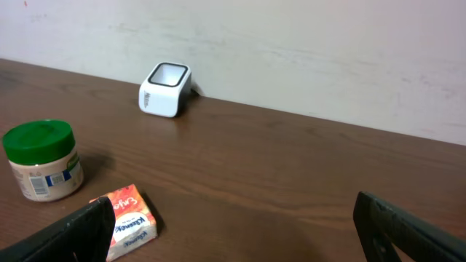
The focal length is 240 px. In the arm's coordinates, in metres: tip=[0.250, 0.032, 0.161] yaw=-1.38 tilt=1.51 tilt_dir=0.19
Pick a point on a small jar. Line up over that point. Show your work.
Small jar: pixel (39, 143)
Spot straight below the gripper: below the picture
Error right in the picture: about -0.202 m
Error up in the picture: about 0.149 m
Picture right, in the arm's axes = (cos(yaw), sin(yaw)) = (cos(-1.38), sin(-1.38)) = (0.190, -0.982)
Picture up, in the arm's axes = (-sin(yaw), cos(yaw)) = (0.982, 0.190)
Move = error right * picture right + error up * picture up = -0.202 * (0.190, -0.982) + 0.149 * (0.982, 0.190) = (0.108, 0.227) m
Goal = tip + move = (0.250, 0.032) + (0.108, 0.227) = (0.358, 0.259) m
Length of the move = sqrt(0.108^2 + 0.227^2) = 0.251 m
Lined up before moving (within 0.02 m)? 0.251 >= 0.02, so no
